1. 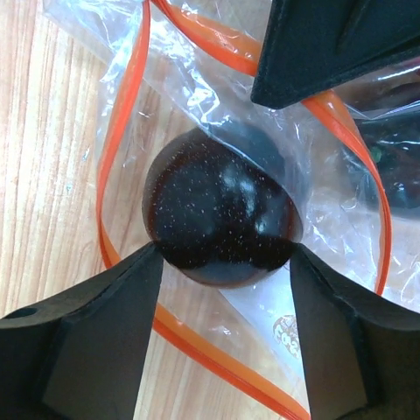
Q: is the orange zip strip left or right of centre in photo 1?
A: left
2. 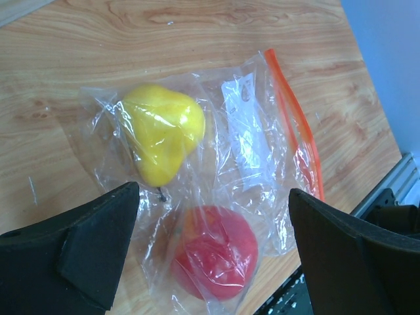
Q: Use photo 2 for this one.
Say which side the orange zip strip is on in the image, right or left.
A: right
